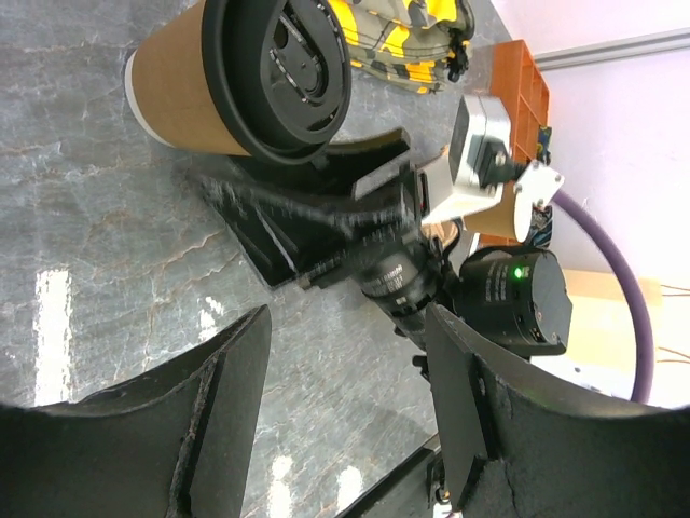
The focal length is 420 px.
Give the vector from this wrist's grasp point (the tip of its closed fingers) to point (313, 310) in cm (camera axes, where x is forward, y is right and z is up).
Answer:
(22.8, -3.2, -2.6)

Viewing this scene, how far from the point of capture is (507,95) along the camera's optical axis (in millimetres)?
715

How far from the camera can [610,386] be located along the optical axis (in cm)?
82.2

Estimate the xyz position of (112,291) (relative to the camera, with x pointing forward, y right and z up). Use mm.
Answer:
(231, -132, -17)

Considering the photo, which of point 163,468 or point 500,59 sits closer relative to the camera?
point 163,468

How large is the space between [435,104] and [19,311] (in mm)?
498

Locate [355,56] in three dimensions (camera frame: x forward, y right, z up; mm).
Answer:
(363, 4, 176)

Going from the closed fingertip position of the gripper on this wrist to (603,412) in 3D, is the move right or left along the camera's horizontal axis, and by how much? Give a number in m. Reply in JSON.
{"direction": "right", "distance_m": 0.036}

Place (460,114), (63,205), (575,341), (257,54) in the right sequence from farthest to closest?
(575,341)
(460,114)
(63,205)
(257,54)

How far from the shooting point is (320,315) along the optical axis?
0.387 meters

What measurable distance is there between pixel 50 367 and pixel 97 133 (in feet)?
0.398

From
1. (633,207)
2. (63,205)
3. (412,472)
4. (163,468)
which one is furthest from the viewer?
(633,207)

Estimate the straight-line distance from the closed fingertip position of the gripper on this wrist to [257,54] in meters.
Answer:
0.108

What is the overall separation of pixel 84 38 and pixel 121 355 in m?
0.168

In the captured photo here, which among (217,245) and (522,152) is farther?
(522,152)

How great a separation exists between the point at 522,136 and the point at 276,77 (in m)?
0.704

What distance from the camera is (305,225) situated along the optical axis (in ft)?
0.792

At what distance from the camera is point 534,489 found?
6.4 centimetres

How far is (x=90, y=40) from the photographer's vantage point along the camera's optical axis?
212 millimetres

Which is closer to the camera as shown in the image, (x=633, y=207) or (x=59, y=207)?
(x=59, y=207)

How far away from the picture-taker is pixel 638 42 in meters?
0.804

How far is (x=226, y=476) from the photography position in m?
0.097

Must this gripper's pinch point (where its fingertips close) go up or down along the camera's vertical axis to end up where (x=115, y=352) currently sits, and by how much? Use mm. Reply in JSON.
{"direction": "down", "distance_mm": 33}

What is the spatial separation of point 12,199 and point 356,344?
319mm

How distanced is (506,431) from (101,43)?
0.255 metres

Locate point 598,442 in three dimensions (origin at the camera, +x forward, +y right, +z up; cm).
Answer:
(4.7, 2.8, -2.0)

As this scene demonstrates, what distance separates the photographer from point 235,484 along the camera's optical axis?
104mm
